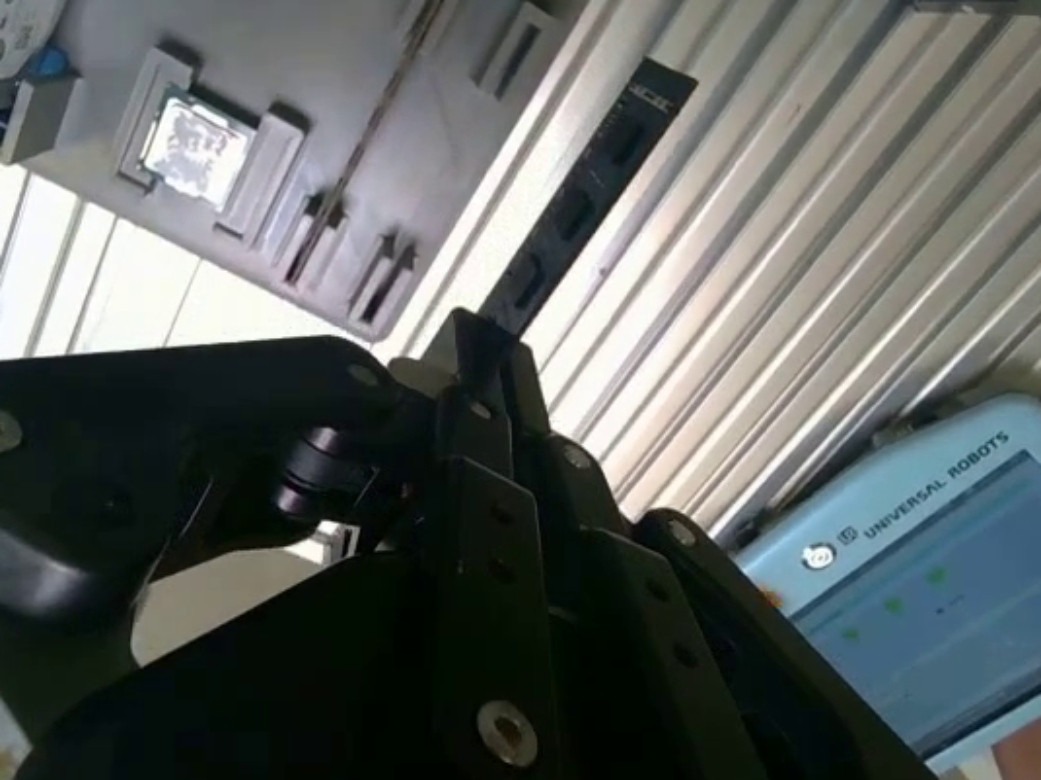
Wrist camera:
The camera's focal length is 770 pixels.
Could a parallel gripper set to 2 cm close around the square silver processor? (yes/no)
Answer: No
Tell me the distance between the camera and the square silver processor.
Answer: 30.4 cm
